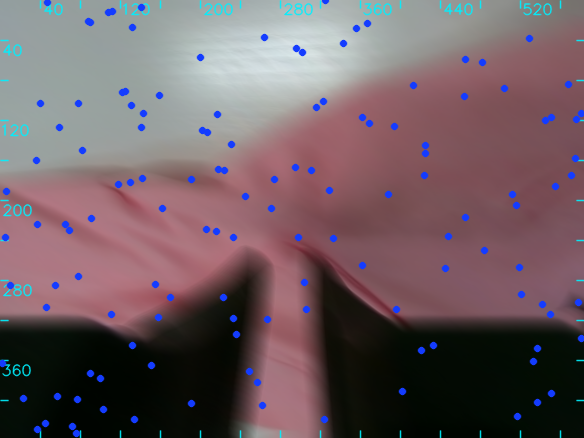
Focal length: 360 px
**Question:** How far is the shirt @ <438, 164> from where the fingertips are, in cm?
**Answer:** 7.2 centimeters

